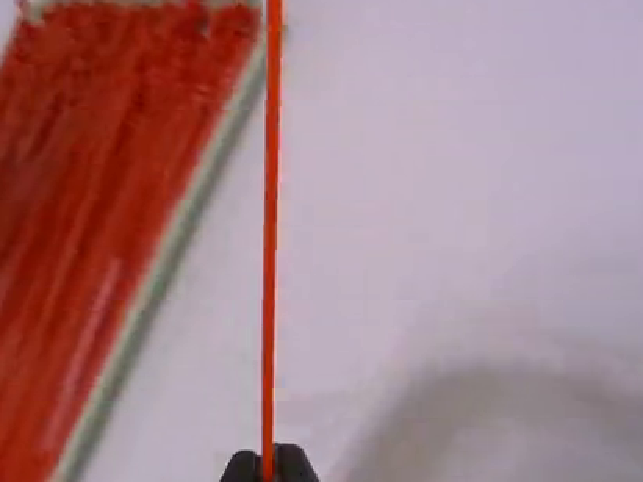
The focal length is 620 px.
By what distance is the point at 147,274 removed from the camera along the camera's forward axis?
0.304 metres

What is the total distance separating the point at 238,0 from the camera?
347 mm

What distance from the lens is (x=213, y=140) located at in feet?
1.031

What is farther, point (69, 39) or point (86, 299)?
point (69, 39)

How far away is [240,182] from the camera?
1.018 feet

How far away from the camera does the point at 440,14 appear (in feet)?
0.951

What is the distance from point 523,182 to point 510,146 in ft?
0.056

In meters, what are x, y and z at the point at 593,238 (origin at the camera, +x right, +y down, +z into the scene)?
(0.094, -0.001, 0.222)

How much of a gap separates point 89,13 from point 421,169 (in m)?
0.291

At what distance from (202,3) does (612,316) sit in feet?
0.917

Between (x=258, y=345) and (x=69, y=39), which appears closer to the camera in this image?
(x=258, y=345)

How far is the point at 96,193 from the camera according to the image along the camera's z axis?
0.342 metres

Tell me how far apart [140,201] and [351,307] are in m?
0.138

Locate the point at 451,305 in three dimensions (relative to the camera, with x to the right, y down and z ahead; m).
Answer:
(0.048, 0.025, 0.236)

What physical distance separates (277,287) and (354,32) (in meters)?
0.135

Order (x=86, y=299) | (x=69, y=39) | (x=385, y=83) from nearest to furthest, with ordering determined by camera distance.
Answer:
1. (x=385, y=83)
2. (x=86, y=299)
3. (x=69, y=39)

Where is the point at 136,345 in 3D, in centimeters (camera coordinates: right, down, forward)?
(-9.3, 5.2, 30.1)

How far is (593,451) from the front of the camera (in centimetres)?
19.5

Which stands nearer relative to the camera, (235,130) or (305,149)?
(305,149)

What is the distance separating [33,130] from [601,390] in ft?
1.193

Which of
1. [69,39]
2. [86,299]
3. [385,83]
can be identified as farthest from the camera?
[69,39]

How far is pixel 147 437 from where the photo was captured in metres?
0.279

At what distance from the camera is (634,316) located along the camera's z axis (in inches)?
8.14
